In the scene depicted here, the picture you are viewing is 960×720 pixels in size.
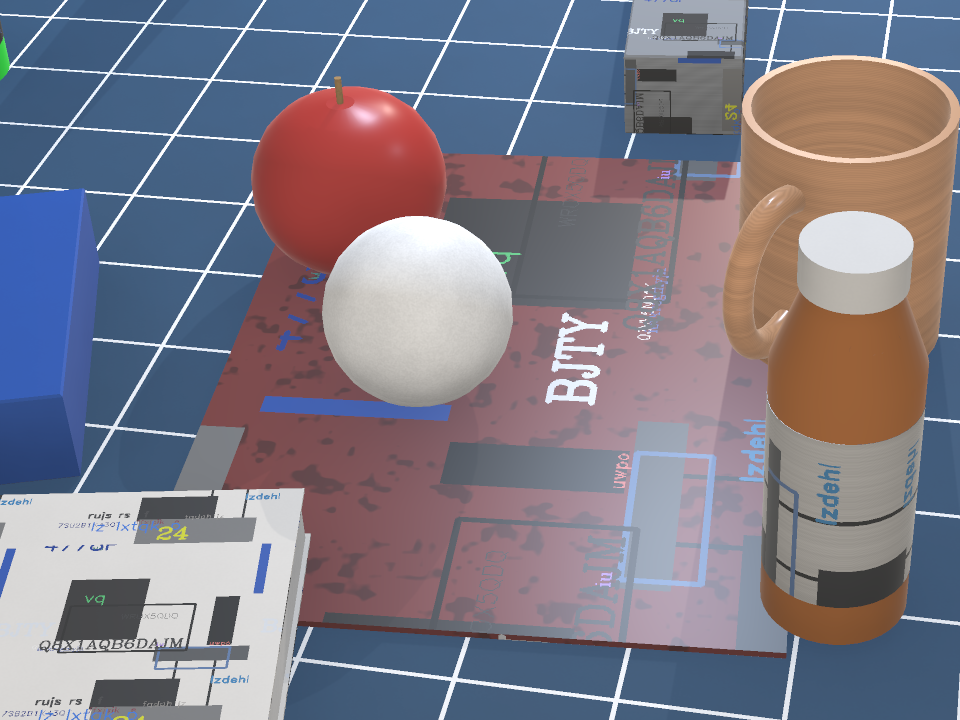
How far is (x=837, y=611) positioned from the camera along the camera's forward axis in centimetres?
58.7

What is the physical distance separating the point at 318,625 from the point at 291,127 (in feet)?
0.663

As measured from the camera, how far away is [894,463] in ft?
1.830

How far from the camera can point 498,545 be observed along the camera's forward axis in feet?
2.095

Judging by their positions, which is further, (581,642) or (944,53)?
(944,53)

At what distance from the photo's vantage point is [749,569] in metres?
0.623

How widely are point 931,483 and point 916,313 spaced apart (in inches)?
2.52

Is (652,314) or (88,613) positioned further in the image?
(652,314)

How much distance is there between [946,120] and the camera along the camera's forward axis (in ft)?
2.215

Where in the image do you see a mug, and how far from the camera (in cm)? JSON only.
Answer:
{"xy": [816, 186], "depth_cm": 65.1}

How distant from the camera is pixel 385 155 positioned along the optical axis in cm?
72.4

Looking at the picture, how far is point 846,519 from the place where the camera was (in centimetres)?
56.6

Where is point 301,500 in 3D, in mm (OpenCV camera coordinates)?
(-56, 44, 631)

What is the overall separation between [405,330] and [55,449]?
0.124 meters

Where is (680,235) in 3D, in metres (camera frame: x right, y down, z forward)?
(0.077, -0.048, 0.774)

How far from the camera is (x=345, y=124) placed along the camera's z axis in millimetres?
726

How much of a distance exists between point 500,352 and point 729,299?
8.1cm

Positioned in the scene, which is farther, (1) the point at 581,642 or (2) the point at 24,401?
(2) the point at 24,401
